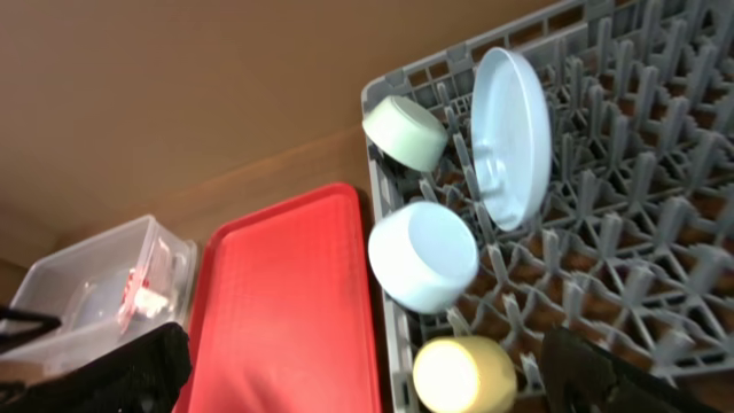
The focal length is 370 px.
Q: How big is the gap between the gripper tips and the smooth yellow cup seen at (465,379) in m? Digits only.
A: 0.234
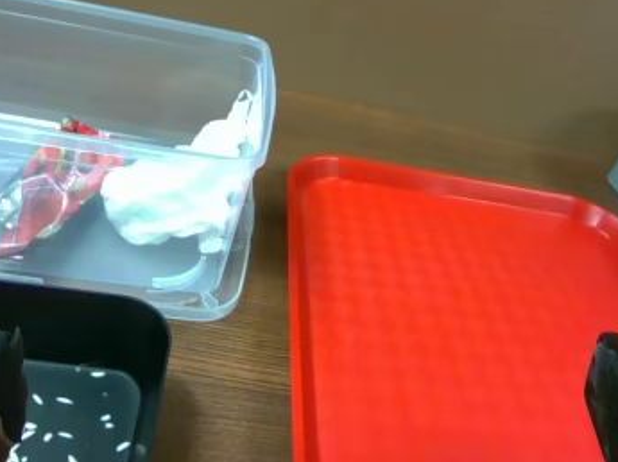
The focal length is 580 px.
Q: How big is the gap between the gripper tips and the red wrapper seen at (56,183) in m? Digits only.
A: 0.312
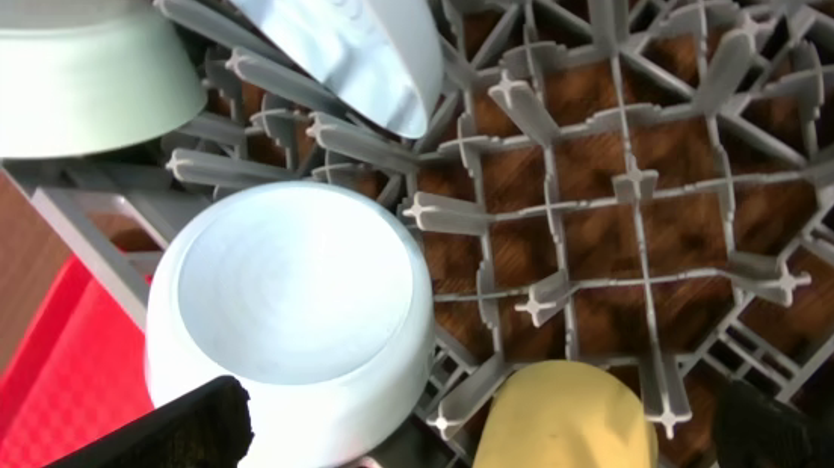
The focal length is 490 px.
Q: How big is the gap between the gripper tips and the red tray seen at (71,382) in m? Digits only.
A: 0.401
